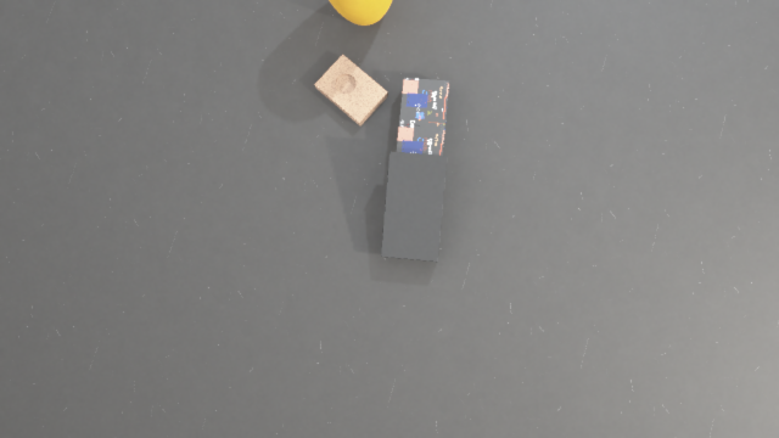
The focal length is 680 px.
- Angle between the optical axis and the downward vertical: 10 deg
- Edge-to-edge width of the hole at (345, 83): 2.5 cm
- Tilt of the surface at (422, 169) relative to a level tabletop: 14 deg
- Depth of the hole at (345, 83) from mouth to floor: 0.5 cm
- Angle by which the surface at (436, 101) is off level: 0 deg
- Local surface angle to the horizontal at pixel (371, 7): 85 deg
